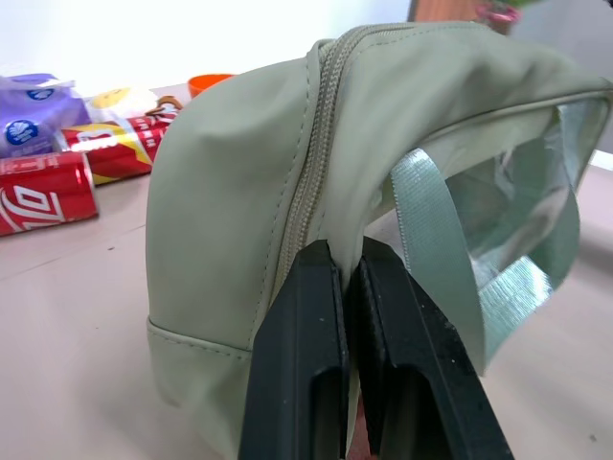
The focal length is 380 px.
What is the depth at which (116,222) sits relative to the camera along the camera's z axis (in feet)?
1.082

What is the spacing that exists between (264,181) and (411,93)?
1.77 inches

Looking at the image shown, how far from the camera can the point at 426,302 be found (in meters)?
0.069

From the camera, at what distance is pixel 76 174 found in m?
0.299

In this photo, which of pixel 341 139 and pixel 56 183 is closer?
pixel 341 139

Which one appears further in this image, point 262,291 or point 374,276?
point 262,291

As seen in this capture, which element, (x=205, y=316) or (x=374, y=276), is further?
(x=205, y=316)

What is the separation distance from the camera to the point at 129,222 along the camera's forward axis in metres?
0.332

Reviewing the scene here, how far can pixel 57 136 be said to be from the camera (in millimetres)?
345

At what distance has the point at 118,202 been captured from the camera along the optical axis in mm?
357

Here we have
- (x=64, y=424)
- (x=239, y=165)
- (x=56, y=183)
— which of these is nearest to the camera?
(x=239, y=165)

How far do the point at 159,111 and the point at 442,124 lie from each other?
37.0 centimetres

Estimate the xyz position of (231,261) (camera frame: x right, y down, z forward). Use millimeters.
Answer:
(-23, 9, 113)

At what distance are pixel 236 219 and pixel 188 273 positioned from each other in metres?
0.023

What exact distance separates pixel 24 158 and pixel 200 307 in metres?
0.268

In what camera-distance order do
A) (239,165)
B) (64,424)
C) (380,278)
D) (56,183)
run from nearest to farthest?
(380,278) → (239,165) → (64,424) → (56,183)

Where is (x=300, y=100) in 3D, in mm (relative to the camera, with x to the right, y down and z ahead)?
(-2, -34, 99)

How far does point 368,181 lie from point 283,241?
1.32 inches

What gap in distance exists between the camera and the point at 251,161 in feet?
0.340

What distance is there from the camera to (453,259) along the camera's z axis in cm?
9.8

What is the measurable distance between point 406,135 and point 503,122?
60mm

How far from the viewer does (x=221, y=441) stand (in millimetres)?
133

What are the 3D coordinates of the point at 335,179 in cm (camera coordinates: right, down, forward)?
(0.7, -1.2, 9.2)
